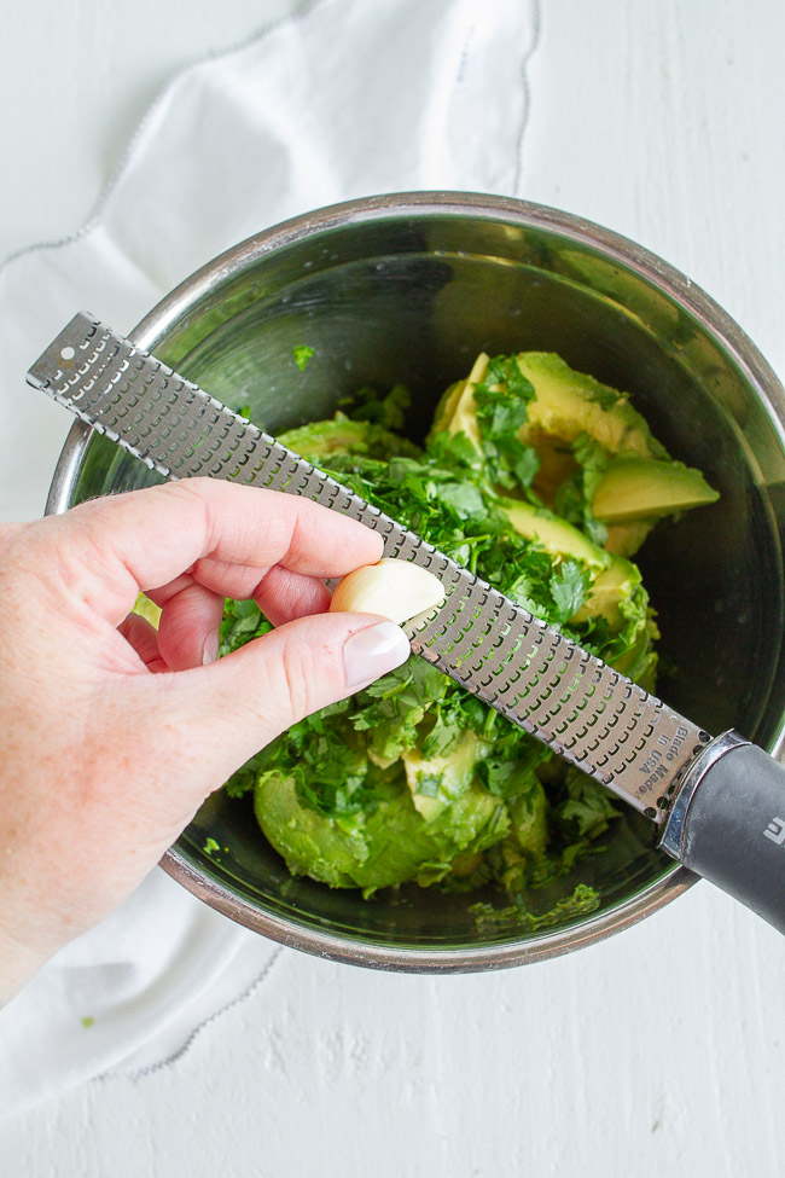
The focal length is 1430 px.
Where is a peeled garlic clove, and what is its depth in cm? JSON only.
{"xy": [388, 591], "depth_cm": 35.9}
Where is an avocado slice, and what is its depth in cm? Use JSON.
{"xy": [384, 828], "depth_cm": 40.1}
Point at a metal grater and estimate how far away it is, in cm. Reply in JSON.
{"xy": [448, 632], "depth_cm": 37.4}
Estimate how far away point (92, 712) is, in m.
0.318
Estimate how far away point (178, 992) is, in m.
0.459
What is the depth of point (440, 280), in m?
0.425
